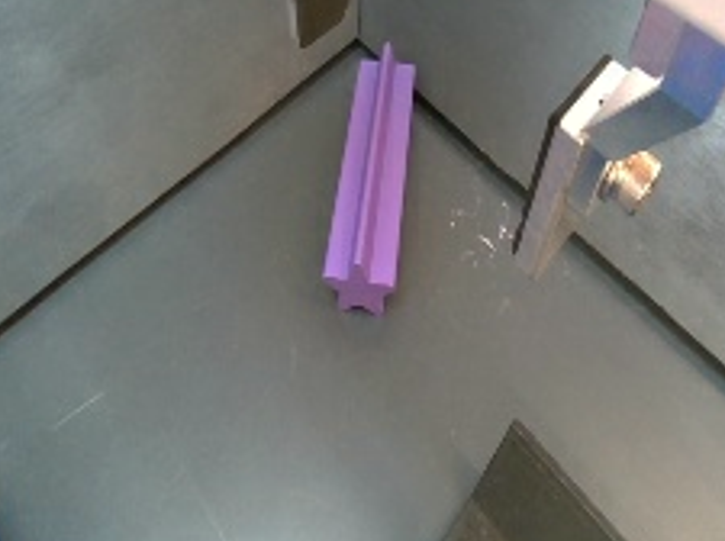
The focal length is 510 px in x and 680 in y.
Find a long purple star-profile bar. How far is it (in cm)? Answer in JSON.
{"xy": [362, 252], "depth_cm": 29.2}
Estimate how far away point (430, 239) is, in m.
0.34
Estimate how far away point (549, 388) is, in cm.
29.6
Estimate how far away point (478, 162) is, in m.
0.38
